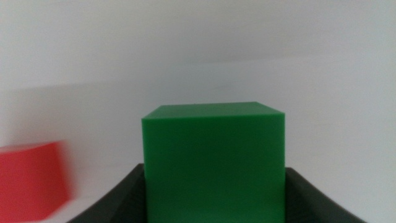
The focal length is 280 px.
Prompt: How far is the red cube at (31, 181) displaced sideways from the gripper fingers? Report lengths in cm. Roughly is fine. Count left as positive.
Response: +12

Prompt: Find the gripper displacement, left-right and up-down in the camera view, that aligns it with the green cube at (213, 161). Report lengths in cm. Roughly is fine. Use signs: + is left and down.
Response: +0, -1

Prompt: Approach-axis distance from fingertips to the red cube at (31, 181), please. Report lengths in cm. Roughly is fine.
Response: 6

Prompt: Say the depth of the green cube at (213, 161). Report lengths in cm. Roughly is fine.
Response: 12

